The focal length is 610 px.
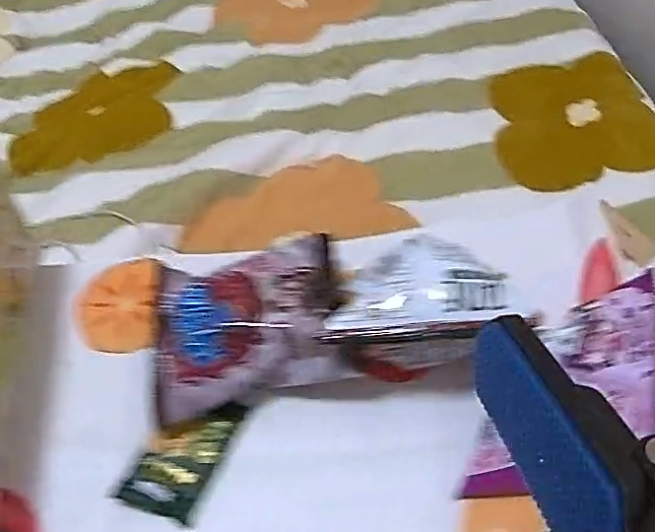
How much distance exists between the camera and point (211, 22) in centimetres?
99.3

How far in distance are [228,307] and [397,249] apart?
111mm

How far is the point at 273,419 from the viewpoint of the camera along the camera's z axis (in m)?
0.390

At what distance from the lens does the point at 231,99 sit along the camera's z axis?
0.867 m

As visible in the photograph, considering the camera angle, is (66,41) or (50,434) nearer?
(50,434)

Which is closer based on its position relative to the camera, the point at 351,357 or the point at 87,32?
the point at 351,357

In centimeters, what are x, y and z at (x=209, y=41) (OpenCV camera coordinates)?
(-19.6, -37.8, 95.8)

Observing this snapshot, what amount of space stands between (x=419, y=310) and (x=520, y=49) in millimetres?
703

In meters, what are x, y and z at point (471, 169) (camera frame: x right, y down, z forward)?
(0.186, -0.116, 0.754)

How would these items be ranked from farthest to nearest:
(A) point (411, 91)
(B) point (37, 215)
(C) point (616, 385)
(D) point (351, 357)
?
(A) point (411, 91)
(B) point (37, 215)
(D) point (351, 357)
(C) point (616, 385)

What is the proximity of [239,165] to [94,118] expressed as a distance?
26.9cm

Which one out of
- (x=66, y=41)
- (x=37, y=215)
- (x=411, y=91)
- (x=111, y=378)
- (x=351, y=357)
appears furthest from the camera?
(x=66, y=41)

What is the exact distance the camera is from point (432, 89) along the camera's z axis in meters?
0.848

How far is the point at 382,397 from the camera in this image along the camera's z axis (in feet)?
1.301

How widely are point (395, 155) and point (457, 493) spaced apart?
51.2 centimetres

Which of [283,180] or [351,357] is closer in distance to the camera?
[351,357]

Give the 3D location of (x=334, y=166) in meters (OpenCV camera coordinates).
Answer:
(0.010, -0.128, 0.780)

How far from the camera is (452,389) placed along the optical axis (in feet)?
1.303

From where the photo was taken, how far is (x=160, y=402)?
0.361m

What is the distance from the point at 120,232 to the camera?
720 mm

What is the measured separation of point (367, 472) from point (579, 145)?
0.567m

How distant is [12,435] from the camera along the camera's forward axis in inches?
14.57

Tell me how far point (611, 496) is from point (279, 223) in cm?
66.7
